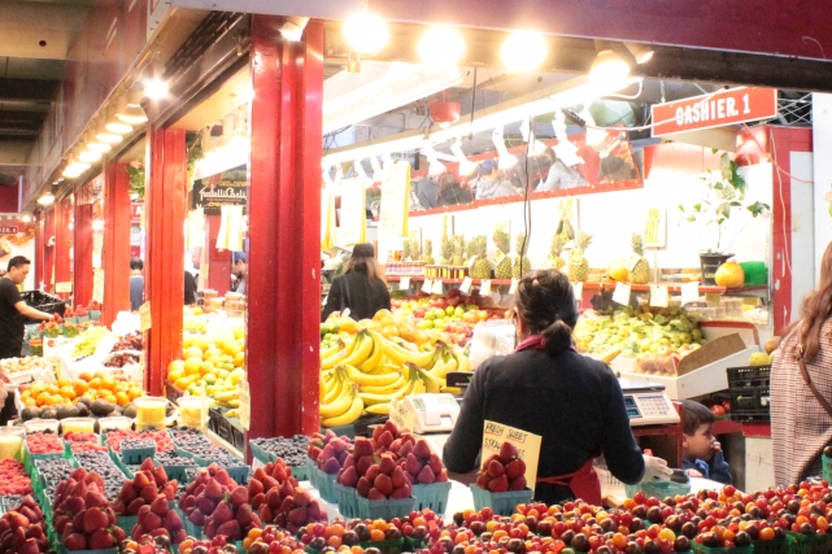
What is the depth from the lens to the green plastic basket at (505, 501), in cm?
313.7
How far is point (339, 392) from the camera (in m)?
5.320
